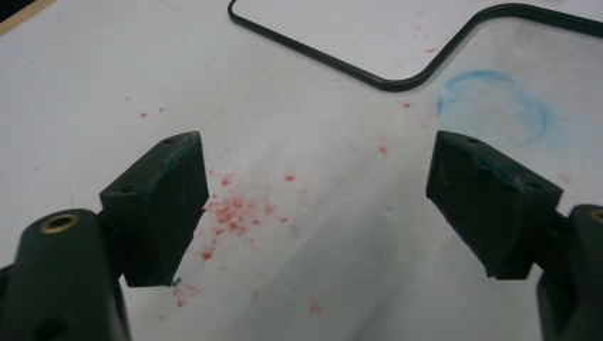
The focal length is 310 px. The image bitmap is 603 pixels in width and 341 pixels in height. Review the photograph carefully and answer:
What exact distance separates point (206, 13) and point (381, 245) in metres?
0.218

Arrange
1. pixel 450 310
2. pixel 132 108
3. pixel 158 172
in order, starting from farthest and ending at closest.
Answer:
pixel 132 108 > pixel 450 310 > pixel 158 172

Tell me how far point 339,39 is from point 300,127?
0.216ft

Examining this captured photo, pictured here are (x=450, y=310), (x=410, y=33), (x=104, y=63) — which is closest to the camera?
(x=450, y=310)

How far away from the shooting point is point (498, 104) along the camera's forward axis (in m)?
0.144

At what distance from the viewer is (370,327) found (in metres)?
0.110

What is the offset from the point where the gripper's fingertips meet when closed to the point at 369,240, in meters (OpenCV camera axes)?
(0.023, 0.033, 0.018)

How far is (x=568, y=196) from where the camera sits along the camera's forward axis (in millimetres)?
118

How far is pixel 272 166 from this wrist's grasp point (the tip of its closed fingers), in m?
0.050

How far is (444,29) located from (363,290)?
5.79 inches

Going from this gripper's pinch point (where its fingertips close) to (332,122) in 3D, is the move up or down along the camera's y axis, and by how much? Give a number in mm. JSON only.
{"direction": "up", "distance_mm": 20}

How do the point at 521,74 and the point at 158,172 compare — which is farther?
the point at 521,74

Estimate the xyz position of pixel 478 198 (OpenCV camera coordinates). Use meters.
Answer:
(0.047, 0.007, 0.082)

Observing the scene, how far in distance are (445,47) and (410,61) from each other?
0.020 m

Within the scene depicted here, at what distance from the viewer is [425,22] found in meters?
0.177

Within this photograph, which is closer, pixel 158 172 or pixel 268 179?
pixel 158 172

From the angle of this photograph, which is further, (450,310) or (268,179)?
(268,179)

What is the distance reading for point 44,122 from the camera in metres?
0.211

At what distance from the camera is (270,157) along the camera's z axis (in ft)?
0.514

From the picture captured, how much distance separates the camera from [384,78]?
162 mm

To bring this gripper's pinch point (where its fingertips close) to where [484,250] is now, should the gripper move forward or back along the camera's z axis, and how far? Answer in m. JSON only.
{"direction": "back", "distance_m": 0.026}

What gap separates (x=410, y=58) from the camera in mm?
166

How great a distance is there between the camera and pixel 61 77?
23.7cm

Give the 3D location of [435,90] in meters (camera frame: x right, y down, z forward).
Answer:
(0.068, -0.041, 0.156)

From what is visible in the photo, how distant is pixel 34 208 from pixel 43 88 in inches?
4.47

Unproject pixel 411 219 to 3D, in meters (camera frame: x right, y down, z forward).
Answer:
(0.045, 0.020, 0.126)

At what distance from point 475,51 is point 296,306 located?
0.510 ft
